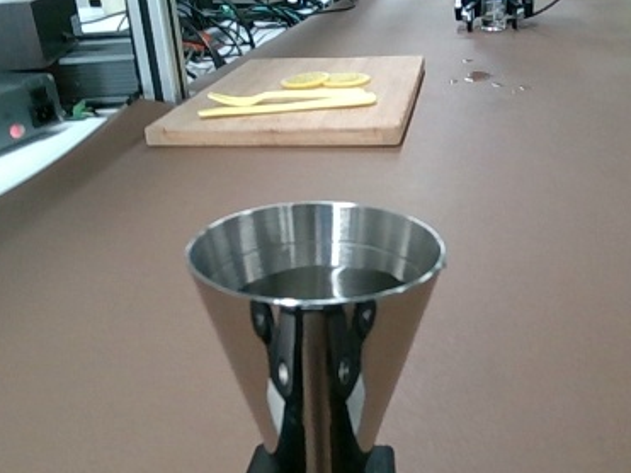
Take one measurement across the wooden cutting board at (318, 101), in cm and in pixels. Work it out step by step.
Physical size ≈ 23.2 cm
Edges: (187, 101), (414, 101)
Apparent size = 414 - 187 = 227 px
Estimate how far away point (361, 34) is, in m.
1.157
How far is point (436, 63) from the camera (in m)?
0.900
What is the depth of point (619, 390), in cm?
27.7
